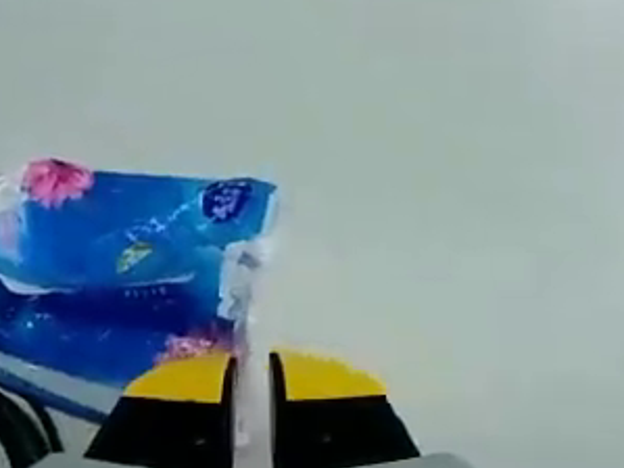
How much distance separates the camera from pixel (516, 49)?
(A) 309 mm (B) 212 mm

(B) 212 mm

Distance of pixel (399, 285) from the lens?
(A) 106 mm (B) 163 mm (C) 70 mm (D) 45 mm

(B) 163 mm

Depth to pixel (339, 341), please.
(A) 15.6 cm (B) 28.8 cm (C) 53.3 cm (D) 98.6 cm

(A) 15.6 cm

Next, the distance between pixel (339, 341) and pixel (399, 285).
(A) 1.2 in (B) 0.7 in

(A) 1.2 in

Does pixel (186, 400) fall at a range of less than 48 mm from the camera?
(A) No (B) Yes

(A) No

